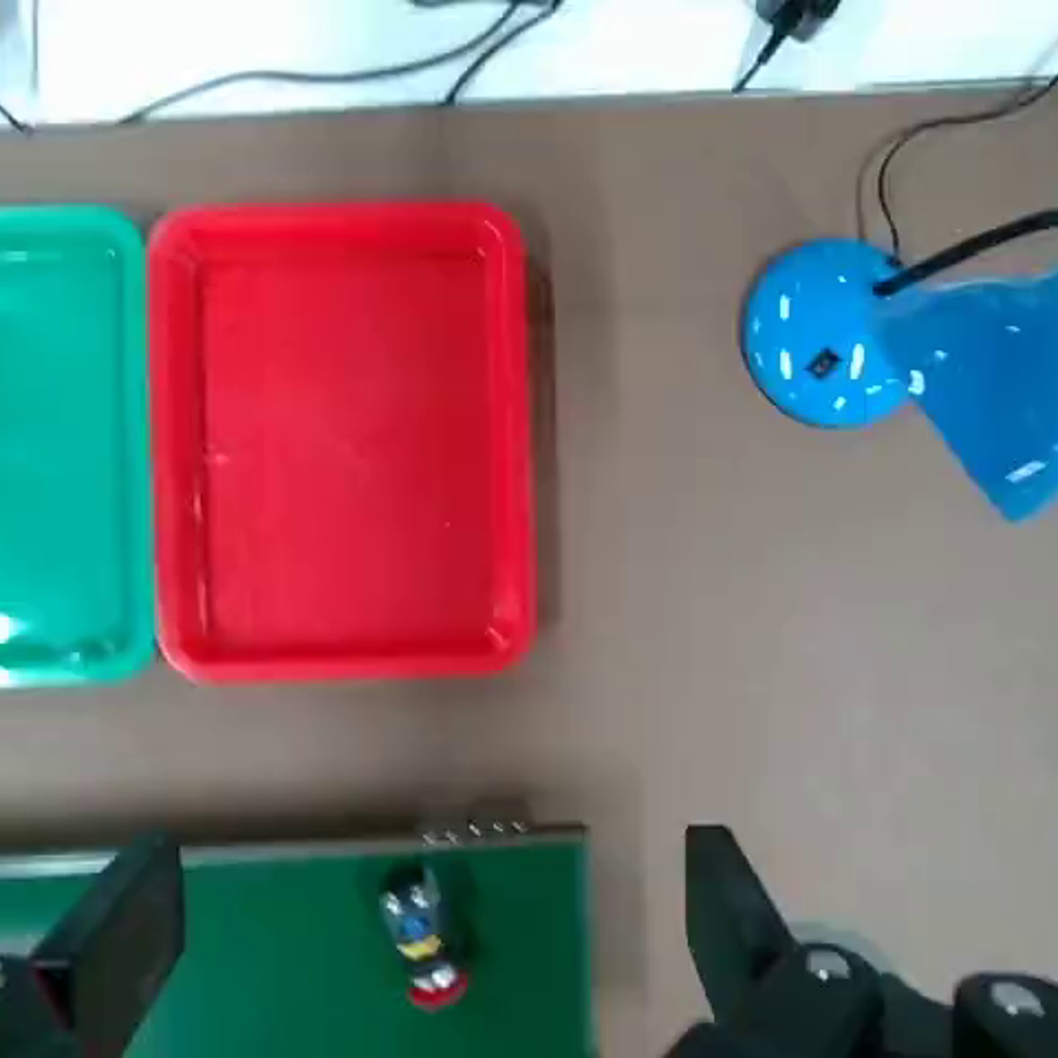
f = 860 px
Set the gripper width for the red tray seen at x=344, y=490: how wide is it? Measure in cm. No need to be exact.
26 cm
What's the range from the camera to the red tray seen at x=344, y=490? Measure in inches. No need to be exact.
25 in
